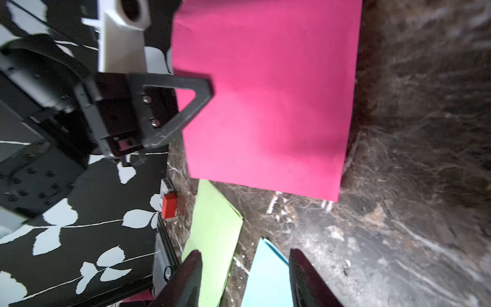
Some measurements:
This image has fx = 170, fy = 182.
### Could the gripper sweep through the whole left half of the photo and hit the small red block @ (169, 200)?
yes

### Where would you grab the small red block @ (169, 200), its right or left side, to pull it out toward the nearest side edge of the image?
left

